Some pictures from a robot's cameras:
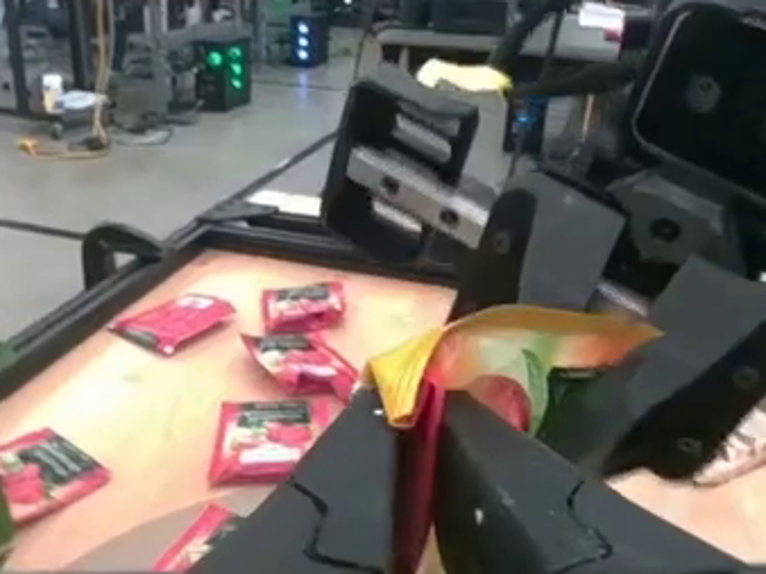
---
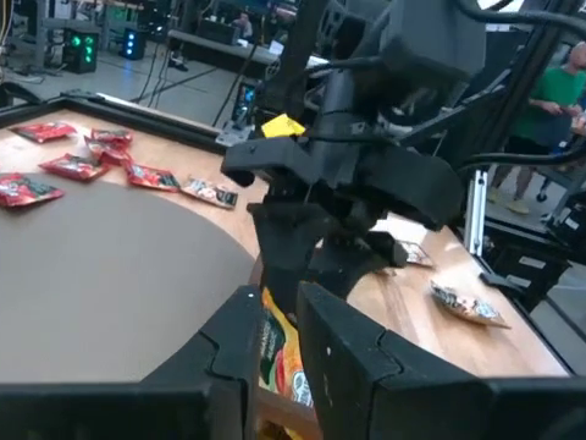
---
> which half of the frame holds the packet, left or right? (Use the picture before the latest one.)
left
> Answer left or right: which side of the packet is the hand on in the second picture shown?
right
